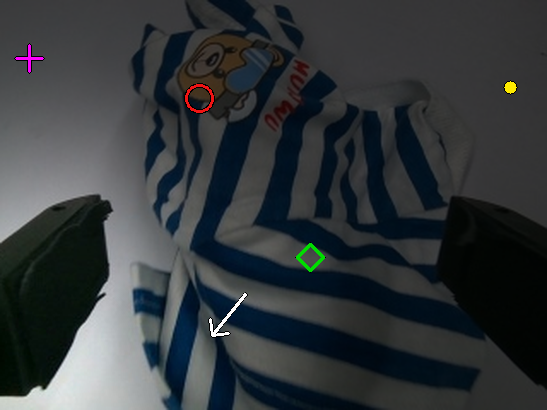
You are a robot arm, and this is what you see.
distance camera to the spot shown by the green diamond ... 12.3 cm
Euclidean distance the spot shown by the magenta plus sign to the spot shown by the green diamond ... 20.8 cm
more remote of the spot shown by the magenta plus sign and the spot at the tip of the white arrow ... the spot shown by the magenta plus sign
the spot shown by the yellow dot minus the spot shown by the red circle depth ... 7.9 cm
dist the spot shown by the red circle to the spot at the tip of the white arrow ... 8.7 cm
